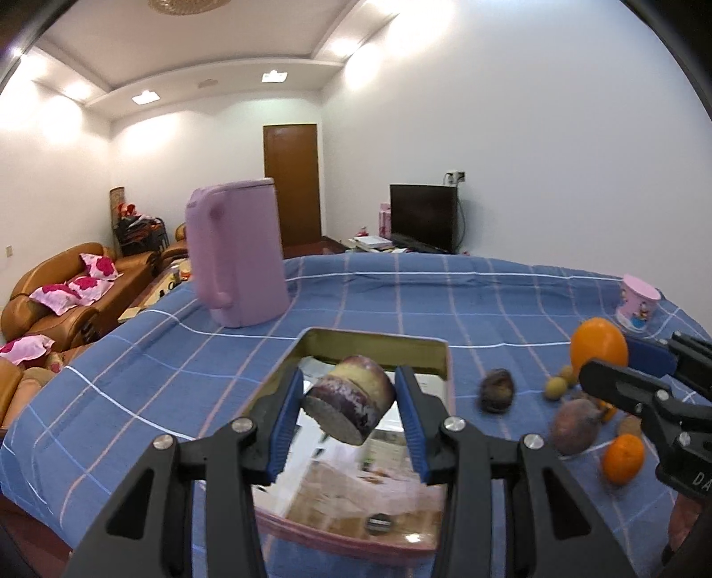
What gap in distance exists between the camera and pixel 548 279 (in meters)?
0.418

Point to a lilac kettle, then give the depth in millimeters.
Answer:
(237,261), 357 millimeters

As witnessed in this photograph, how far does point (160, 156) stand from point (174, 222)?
44.18 inches

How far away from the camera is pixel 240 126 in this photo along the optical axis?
3.309m

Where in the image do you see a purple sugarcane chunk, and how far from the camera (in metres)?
(348, 403), 0.098 metres

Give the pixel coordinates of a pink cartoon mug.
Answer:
[638, 304]

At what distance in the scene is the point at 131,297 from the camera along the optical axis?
196.2 centimetres

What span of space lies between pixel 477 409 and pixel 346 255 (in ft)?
1.188

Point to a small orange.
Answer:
(621, 458)

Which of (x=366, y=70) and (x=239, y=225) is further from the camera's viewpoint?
(x=366, y=70)

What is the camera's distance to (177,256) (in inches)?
112.10

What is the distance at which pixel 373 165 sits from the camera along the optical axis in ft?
8.586

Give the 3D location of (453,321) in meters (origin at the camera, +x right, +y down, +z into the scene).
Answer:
(0.157, 0.025, 0.384)

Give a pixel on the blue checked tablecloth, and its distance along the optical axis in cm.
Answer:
[401, 294], 45.1 cm

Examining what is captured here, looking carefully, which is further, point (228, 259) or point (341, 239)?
point (341, 239)

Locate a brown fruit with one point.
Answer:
[574,425]

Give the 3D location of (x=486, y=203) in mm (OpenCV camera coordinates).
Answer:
(844, -613, 1428)

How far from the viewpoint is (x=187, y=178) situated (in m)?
3.276

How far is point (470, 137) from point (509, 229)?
655mm

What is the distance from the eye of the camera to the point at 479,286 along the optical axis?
0.436m

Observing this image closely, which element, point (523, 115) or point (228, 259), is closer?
point (228, 259)

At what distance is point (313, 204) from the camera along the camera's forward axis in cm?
425.6

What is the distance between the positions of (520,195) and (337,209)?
9.757ft
